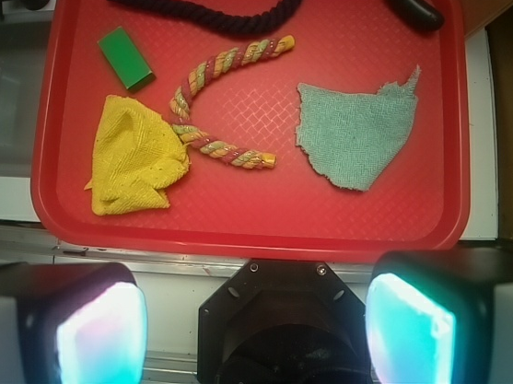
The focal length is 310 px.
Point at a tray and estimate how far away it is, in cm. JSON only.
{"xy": [446, 126], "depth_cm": 28.4}
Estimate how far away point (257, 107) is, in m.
0.293
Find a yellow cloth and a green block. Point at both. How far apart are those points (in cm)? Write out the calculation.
Yellow cloth: at (137, 157), depth ≈ 27.5 cm
Green block: at (125, 58), depth ≈ 29.1 cm
Difference in the image plane ≈ 9.8 cm
Depth difference = 29.1 − 27.5 = 1.6 cm
Total distance = √(difference in the image plane² + depth difference²) = √(9.8² + 1.6²) = 9.9 cm
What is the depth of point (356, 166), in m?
0.278
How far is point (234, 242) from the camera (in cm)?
27.3
